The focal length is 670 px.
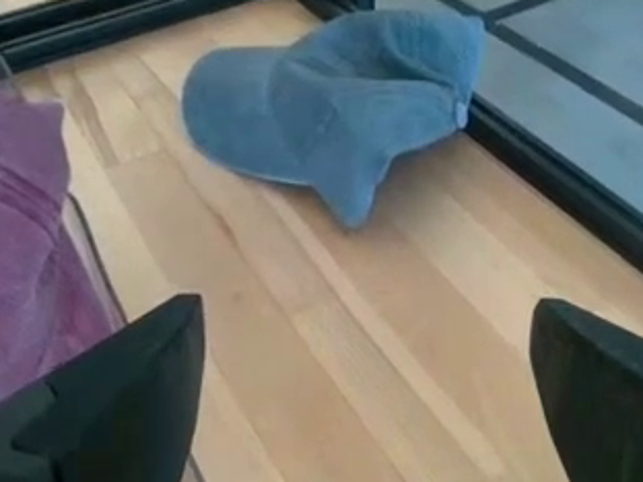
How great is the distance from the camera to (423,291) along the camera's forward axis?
391mm

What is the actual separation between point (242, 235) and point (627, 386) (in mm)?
355

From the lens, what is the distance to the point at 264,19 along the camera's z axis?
2.008 feet

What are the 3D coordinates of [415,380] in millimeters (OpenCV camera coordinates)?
(48, 72, 351)

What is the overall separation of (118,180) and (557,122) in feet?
5.375

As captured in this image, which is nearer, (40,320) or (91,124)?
(40,320)

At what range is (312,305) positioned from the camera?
1.263ft

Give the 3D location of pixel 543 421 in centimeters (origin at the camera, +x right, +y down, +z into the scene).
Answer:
(10.9, 8.8, 33.4)

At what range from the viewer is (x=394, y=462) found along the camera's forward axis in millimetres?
320

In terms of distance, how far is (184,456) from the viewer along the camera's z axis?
0.321 ft

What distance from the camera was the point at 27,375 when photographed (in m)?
0.239

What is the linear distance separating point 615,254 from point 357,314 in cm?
16.2

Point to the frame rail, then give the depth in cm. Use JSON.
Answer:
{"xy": [594, 227], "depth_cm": 41.6}

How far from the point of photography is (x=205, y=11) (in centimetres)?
61.8

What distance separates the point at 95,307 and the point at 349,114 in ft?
0.610

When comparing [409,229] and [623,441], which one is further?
[409,229]

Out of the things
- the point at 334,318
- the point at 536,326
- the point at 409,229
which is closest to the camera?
the point at 536,326

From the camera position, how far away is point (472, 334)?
37.0cm
